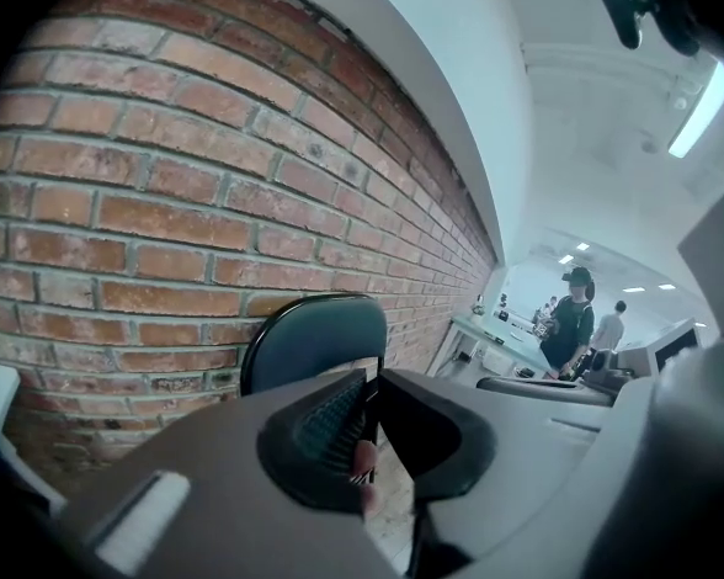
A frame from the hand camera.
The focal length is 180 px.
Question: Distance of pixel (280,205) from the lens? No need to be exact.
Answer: 28 cm

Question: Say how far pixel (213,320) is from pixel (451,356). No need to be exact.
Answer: 252 cm

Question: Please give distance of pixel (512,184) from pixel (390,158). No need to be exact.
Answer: 100 cm

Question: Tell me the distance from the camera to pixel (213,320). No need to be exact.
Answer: 27 cm

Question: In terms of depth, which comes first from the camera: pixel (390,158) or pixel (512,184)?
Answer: Pixel (390,158)

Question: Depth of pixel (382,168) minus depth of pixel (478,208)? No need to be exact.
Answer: -39 cm

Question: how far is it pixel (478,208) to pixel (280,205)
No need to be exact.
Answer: 90 cm

